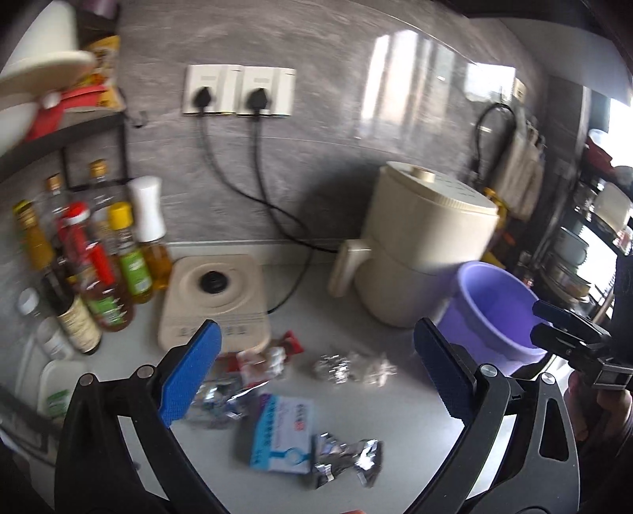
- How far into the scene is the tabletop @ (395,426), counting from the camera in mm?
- 259 mm
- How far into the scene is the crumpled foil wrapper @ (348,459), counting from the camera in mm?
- 189 mm
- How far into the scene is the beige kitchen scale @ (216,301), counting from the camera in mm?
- 372 mm
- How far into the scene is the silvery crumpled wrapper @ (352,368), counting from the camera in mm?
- 326 mm
